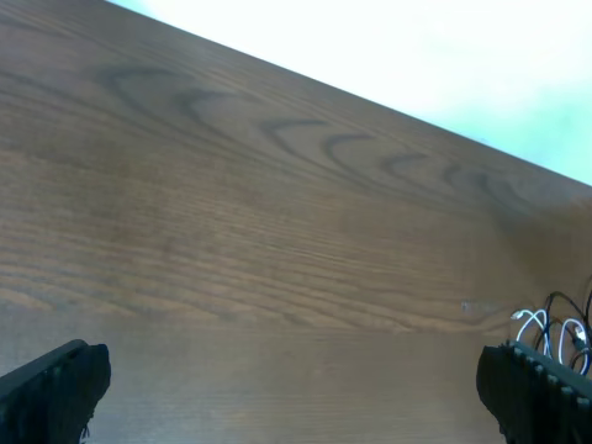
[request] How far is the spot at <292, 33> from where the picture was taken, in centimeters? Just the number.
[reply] 50.7
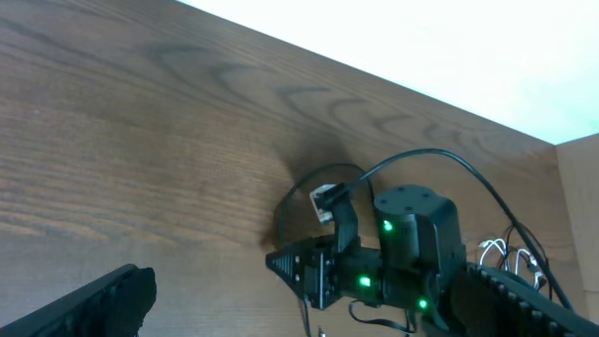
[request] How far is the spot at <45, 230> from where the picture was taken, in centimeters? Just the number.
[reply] 34.9
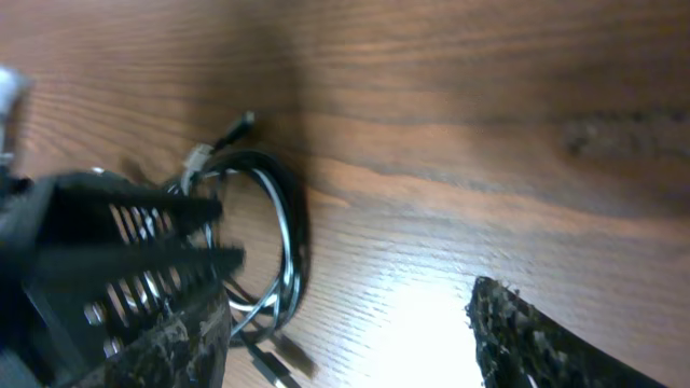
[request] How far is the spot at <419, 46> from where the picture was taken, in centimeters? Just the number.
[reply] 17.0
